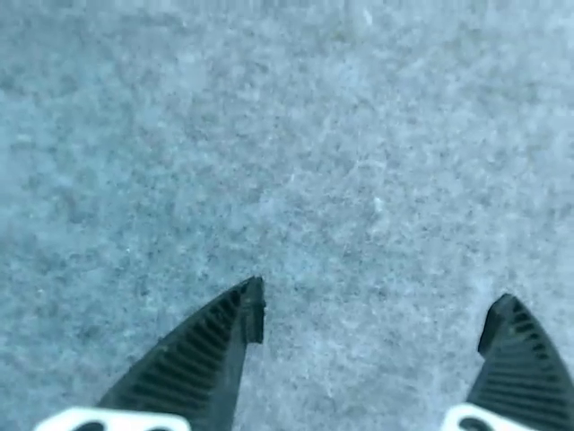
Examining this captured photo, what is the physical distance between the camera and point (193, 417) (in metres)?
0.08

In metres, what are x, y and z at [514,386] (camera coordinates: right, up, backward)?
(0.045, -0.036, -0.085)

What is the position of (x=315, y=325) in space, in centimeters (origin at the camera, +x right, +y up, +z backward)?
(0.6, -3.6, -13.5)

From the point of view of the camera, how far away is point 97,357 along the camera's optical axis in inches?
4.97

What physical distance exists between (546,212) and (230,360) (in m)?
0.12

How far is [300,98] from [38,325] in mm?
111

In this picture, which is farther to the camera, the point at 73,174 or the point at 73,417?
the point at 73,174

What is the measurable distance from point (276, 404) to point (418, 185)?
88 millimetres

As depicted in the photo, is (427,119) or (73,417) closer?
(73,417)

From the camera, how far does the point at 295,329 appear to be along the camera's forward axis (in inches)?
5.27

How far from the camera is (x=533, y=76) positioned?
0.15 meters

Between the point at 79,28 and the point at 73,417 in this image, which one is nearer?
the point at 73,417

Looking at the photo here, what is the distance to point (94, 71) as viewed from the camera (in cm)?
13.5

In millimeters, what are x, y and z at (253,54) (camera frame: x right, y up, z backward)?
(-15, 56, -141)

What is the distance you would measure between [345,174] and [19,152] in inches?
4.21

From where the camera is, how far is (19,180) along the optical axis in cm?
12.9

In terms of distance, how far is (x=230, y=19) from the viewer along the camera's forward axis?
142 millimetres

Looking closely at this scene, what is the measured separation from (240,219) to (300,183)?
24mm

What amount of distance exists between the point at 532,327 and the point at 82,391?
5.08 inches

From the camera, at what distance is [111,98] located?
0.14 m

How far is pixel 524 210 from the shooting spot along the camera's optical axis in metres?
0.15
